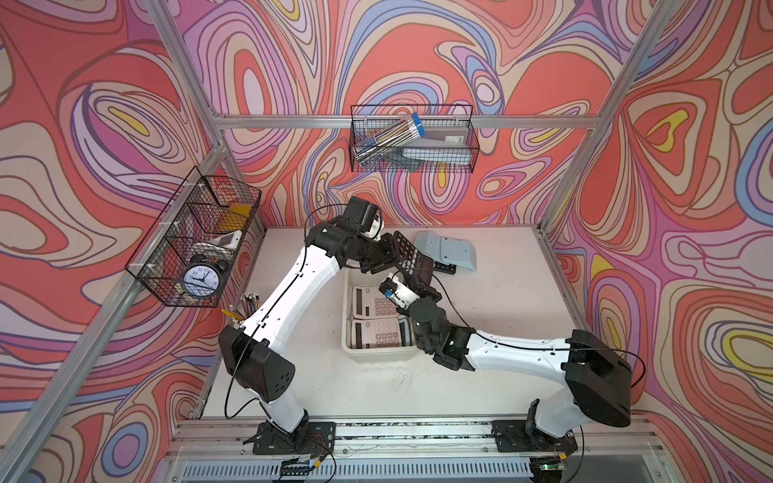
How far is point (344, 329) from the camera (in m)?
0.788
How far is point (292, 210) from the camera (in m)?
1.195
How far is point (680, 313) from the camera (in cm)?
68.1
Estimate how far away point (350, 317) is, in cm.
93.3
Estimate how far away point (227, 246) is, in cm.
72.9
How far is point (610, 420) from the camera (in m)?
0.440
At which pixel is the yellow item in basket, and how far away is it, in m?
(234, 219), 0.796 m
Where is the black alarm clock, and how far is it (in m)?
(203, 278), 0.687 m
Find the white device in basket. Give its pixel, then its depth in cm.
(231, 240), 74.1 cm
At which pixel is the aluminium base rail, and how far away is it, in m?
(366, 451), 0.735 m
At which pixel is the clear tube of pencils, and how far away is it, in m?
(401, 133), 0.799 m
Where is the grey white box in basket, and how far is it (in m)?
(438, 143), 0.899 m
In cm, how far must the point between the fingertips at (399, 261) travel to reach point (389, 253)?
10.8
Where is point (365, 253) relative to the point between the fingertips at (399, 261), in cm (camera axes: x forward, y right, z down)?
-13.7, -7.8, -2.1
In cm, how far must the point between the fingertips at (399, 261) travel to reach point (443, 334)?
22.7
